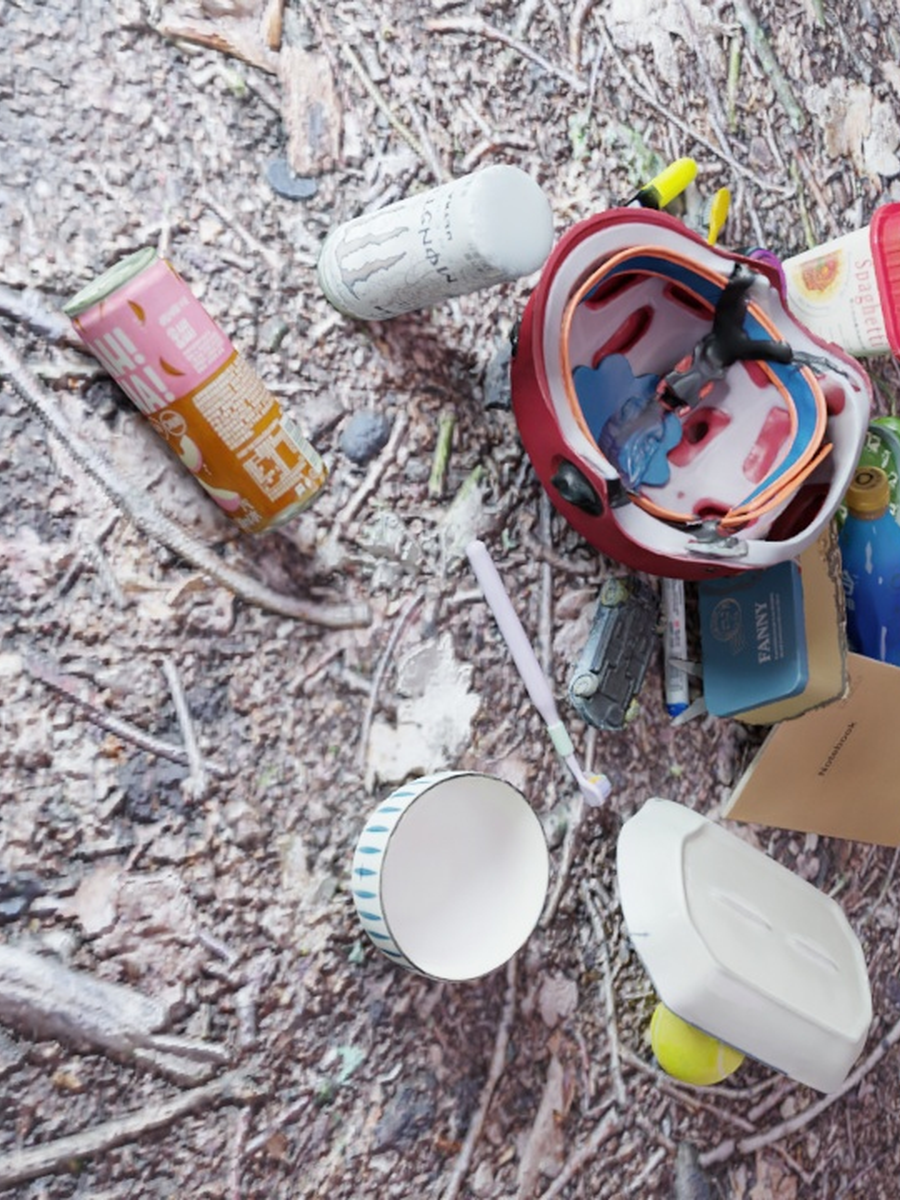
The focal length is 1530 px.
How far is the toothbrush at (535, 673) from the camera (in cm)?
95.8
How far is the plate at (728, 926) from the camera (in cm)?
103.1
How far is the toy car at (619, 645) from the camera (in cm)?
99.6
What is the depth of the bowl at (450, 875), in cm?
87.0
